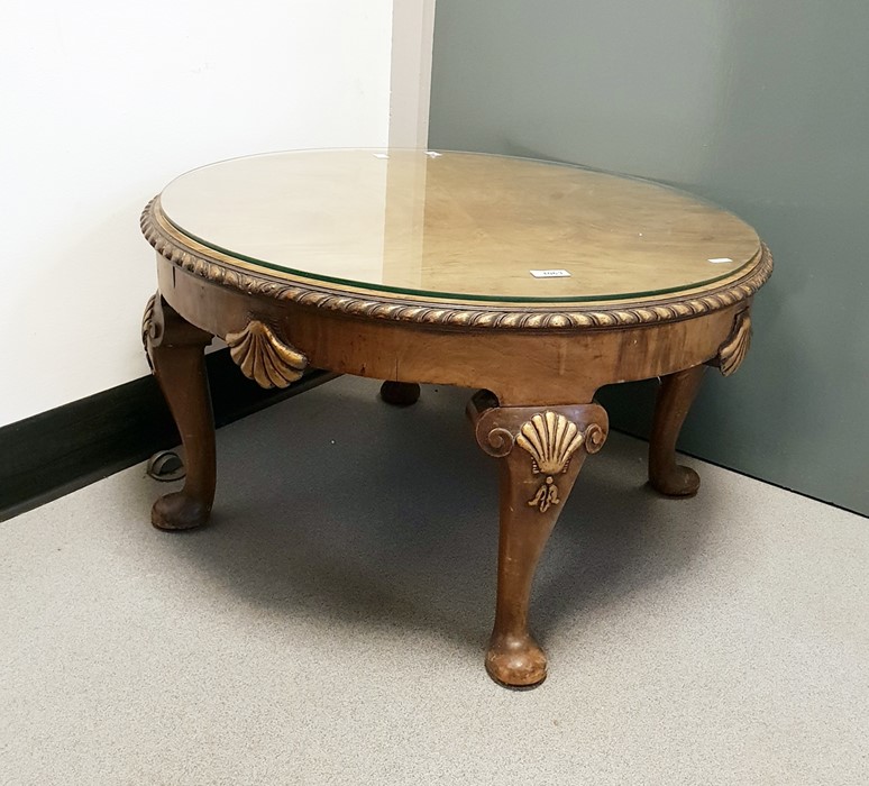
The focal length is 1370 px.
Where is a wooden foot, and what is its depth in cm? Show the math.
Pixel: (529, 513)
Endpoints: (509, 686), (542, 408)
Size in pixels = √((542 − 509)² + (686 − 408)²) = 280 px
True size ≈ 32.2 cm
Distance = focal length × true size ÷ size in pixels = 1370 × 32.2 ÷ 280 = 157.6 cm
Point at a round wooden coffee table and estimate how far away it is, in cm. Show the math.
Pixel: (451, 312)
Endpoints: (159, 276), (743, 348)
Size in pixels = √((743 − 159)² + (348 − 276)²) = 588 px
True size ≈ 68.6 cm
Distance = focal length × true size ÷ size in pixels = 1370 × 68.6 ÷ 588 = 159.8 cm
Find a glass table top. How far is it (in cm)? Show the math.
Pixel: (457, 226)
Endpoints: (161, 203), (758, 248)
Size in pixels = √((758 − 161)² + (248 − 203)²) = 599 px
True size ≈ 75.1 cm
Distance = focal length × true size ÷ size in pixels = 1370 × 75.1 ÷ 599 = 171.8 cm
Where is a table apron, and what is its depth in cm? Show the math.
Pixel: (458, 349)
Endpoints: (166, 300), (710, 358)
Size in pixels = √((710 − 166)² + (358 − 300)²) = 547 px
True size ≈ 61.0 cm
Distance = focal length × true size ÷ size in pixels = 1370 × 61.0 ÷ 547 = 152.8 cm
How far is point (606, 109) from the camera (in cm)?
215.7
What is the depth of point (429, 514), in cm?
202.8
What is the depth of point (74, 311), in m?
1.959
